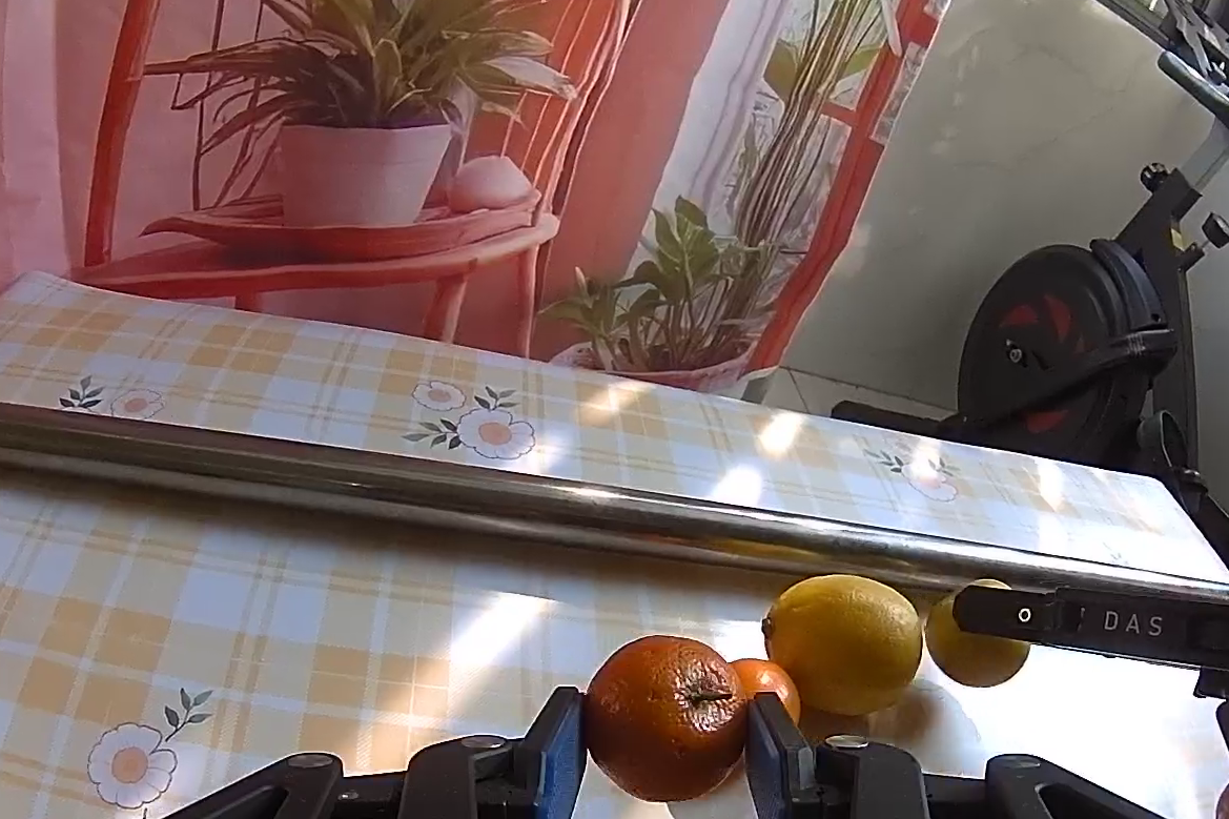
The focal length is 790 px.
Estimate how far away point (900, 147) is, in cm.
129.3
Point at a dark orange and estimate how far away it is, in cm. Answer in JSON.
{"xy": [667, 703], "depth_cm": 13.8}
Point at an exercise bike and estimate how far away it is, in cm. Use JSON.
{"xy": [1076, 352], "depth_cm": 118.2}
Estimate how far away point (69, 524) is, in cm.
25.3
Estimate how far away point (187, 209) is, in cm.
44.8
